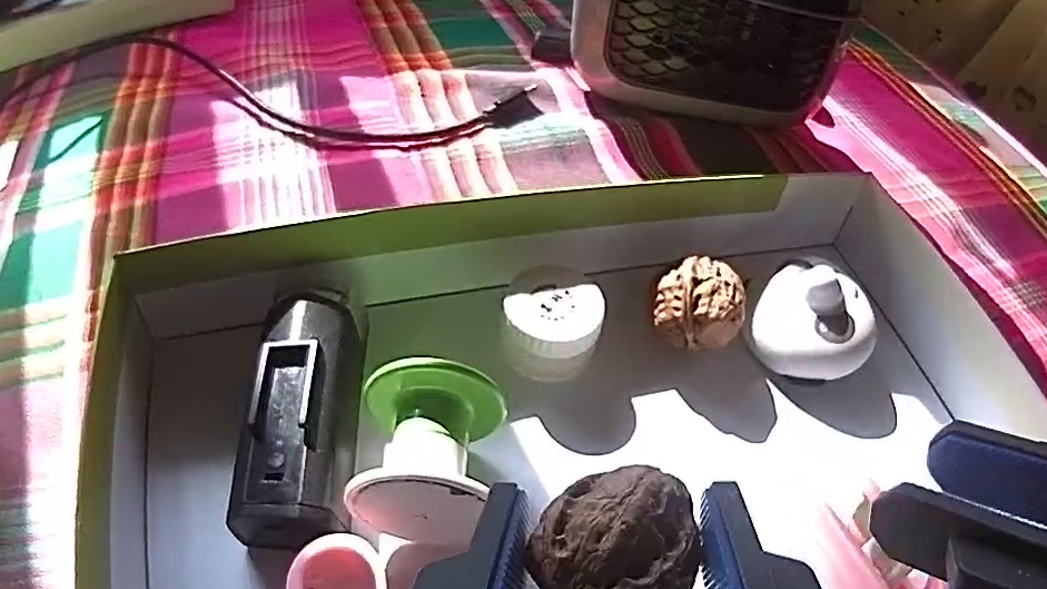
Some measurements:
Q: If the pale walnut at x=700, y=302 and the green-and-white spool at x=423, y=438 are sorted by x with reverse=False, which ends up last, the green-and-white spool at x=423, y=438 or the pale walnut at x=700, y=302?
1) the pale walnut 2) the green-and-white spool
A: 1
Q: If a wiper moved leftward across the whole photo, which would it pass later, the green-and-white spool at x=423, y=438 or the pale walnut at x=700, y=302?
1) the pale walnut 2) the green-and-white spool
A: 2
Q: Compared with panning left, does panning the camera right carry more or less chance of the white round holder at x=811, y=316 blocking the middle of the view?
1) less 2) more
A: 2
